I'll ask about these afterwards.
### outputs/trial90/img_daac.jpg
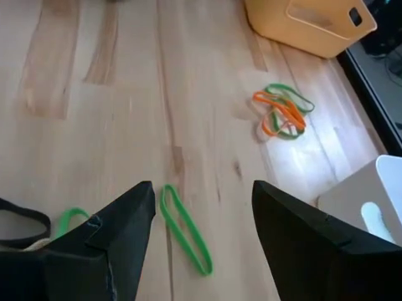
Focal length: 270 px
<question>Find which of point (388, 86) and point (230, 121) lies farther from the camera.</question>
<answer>Point (388, 86) is the more distant one.</answer>
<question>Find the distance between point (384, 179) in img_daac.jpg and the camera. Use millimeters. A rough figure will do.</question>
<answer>The depth is 307 millimetres.</answer>
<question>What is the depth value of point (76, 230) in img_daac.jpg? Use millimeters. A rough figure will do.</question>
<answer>Around 64 millimetres.</answer>
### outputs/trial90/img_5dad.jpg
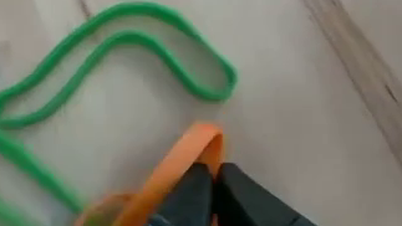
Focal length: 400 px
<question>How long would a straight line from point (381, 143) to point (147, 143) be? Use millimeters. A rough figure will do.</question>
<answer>Straight line: 69 millimetres.</answer>
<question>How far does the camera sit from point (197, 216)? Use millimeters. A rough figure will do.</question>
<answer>Point (197, 216) sits about 74 millimetres away.</answer>
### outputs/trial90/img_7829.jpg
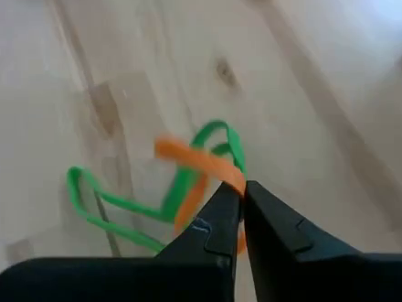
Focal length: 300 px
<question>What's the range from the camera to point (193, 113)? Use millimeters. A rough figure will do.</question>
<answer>About 155 millimetres from the camera.</answer>
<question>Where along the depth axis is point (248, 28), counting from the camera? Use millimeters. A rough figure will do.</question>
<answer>Around 169 millimetres.</answer>
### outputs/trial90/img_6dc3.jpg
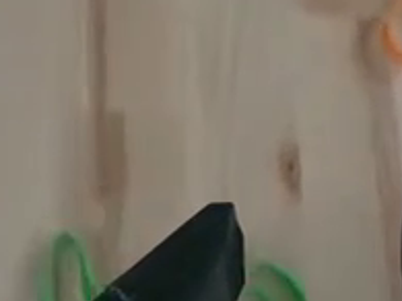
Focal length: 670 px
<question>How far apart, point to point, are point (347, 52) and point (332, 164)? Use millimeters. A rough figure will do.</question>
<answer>Roughly 49 millimetres.</answer>
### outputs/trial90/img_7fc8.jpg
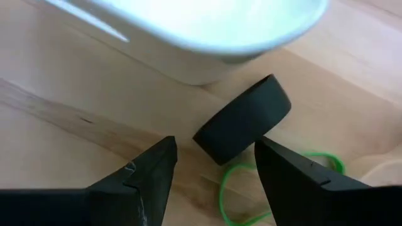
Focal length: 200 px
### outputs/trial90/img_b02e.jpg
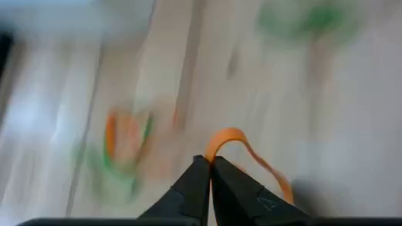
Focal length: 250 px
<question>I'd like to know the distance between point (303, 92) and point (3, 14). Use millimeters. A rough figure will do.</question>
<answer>Somewhere around 278 millimetres.</answer>
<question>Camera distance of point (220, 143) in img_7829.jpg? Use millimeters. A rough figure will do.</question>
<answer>Point (220, 143) in img_7829.jpg sits about 149 millimetres away.</answer>
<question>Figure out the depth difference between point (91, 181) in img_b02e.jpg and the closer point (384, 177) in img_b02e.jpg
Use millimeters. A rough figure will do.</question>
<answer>It's 44 millimetres farther away.</answer>
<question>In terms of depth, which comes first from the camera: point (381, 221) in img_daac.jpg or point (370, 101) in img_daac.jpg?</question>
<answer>Point (381, 221) in img_daac.jpg is closer to the camera.</answer>
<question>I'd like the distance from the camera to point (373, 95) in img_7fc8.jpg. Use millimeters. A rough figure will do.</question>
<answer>Roughly 123 millimetres.</answer>
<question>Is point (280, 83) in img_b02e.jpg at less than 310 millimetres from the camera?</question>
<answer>yes</answer>
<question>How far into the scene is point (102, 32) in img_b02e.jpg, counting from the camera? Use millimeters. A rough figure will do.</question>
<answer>Estimated at 231 millimetres.</answer>
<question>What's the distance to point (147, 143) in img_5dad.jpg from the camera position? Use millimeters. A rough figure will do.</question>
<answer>Point (147, 143) in img_5dad.jpg sits about 112 millimetres away.</answer>
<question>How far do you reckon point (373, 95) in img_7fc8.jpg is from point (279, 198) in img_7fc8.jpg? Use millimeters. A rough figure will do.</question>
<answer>It's about 95 millimetres.</answer>
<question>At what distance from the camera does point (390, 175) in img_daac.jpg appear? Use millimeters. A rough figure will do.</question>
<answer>302 millimetres from the camera.</answer>
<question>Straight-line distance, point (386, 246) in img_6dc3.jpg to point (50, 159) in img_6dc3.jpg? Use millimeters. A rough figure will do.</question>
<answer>Somewhere around 125 millimetres.</answer>
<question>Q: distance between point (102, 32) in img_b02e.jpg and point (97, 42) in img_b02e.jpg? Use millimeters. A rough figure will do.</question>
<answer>About 36 millimetres apart.</answer>
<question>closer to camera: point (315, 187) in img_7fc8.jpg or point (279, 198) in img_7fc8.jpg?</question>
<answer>Point (315, 187) in img_7fc8.jpg is nearer.</answer>
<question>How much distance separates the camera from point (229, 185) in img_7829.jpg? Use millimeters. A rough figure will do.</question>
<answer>100 millimetres, roughly.</answer>
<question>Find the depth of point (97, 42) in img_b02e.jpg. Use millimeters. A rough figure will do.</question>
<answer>Depth: 262 millimetres.</answer>
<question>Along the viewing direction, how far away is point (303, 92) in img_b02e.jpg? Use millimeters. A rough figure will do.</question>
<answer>I'd estimate 217 millimetres.</answer>
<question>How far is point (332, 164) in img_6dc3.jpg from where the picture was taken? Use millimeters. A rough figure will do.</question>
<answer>It's about 254 millimetres away.</answer>
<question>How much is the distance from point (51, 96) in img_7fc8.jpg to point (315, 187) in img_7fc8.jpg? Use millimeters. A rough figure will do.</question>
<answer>It comes to 135 millimetres.</answer>
